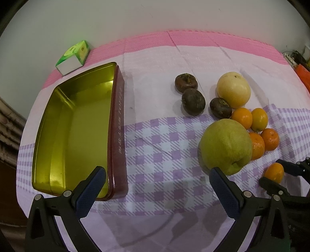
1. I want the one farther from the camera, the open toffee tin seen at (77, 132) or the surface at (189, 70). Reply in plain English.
the surface at (189, 70)
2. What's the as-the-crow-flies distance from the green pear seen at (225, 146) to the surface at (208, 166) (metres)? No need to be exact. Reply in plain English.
My estimate is 0.03 m.
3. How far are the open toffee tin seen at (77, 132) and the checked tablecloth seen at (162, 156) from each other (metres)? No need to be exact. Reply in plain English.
I get 0.16 m.
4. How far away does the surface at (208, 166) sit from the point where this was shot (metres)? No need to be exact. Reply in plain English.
It's about 0.12 m away.
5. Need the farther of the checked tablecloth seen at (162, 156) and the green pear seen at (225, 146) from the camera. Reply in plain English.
The checked tablecloth lies farther out.
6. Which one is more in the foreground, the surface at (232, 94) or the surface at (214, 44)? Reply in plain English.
The closer one is the surface at (232, 94).
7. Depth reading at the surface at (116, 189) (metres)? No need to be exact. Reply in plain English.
It's roughly 0.11 m from the lens.
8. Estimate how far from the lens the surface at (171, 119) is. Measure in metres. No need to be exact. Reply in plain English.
The surface at (171, 119) sits about 0.18 m away.
